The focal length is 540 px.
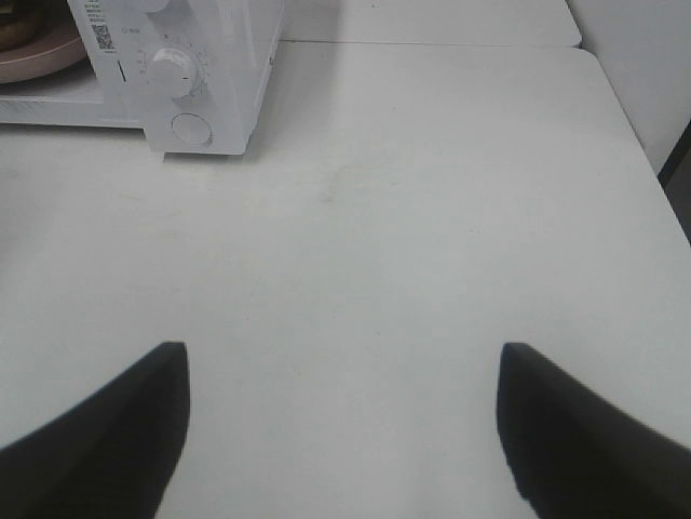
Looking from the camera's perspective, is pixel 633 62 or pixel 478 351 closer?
pixel 478 351

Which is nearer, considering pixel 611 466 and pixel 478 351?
pixel 611 466

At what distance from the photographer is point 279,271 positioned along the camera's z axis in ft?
1.46

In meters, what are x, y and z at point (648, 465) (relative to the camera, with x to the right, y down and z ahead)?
(0.041, 0.031, 0.074)

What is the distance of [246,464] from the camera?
1.122 feet

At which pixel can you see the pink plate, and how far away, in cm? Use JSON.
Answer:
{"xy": [38, 53], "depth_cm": 50.9}

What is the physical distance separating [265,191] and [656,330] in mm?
345

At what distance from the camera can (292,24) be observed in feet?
2.39

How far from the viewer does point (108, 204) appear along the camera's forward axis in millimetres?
499

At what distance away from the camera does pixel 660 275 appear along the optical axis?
44.4 centimetres

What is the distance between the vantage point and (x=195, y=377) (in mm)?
382

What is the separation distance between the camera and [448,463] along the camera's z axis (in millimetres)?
341

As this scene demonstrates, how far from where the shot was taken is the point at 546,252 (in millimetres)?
460

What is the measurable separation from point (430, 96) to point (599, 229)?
0.24 metres

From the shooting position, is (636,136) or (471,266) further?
(636,136)

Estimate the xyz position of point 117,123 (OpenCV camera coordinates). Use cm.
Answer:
(-22.6, -11.4, 53.7)

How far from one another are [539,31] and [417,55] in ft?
0.58

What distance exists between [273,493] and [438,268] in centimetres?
21.3
